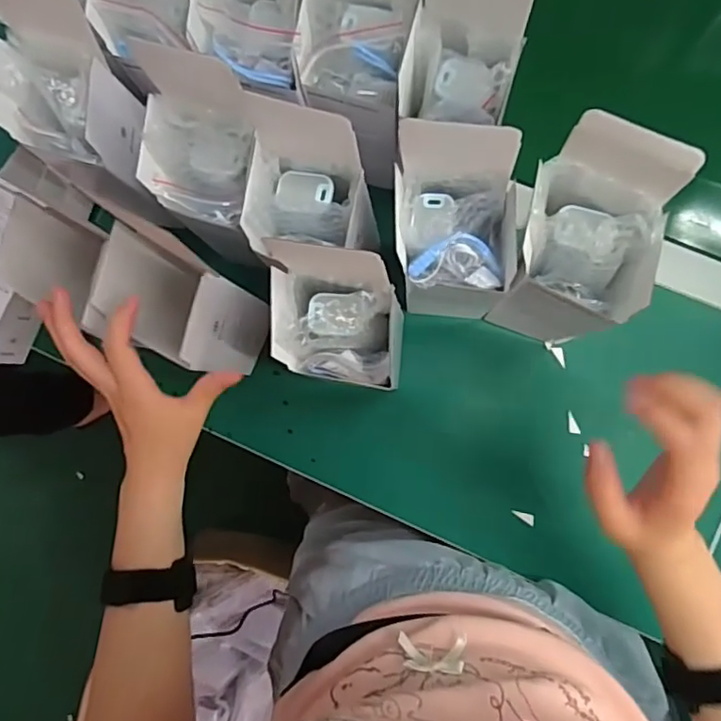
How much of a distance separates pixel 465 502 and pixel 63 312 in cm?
40.3

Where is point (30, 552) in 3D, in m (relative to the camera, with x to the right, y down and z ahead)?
(-0.881, 0.511, 1.555)

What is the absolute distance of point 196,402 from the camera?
1.356 ft

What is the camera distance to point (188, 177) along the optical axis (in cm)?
42.5

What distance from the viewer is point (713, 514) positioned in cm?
52.3

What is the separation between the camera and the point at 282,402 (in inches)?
22.38

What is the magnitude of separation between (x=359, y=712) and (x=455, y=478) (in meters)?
0.34

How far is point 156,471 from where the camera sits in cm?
41.1

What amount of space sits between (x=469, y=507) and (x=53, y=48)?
52.3 cm

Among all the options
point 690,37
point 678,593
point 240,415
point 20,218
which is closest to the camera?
point 678,593

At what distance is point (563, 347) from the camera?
541 millimetres

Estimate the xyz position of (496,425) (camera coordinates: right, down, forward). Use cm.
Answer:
(13.5, 6.5, 57.9)

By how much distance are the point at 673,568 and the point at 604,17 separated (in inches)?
24.15

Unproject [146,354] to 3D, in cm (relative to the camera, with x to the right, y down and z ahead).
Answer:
(-14.6, -0.4, 39.6)

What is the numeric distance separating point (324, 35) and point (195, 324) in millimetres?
220

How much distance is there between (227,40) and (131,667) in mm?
425

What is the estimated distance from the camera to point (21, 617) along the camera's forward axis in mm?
1539

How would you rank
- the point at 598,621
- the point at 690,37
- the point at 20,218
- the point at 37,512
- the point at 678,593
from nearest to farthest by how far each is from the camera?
the point at 678,593 → the point at 20,218 → the point at 598,621 → the point at 690,37 → the point at 37,512

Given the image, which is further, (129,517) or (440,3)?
(129,517)

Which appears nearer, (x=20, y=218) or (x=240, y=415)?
(x=20, y=218)

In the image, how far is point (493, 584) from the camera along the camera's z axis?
446 millimetres

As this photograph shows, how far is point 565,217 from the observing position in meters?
0.40

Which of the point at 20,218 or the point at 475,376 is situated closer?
the point at 20,218
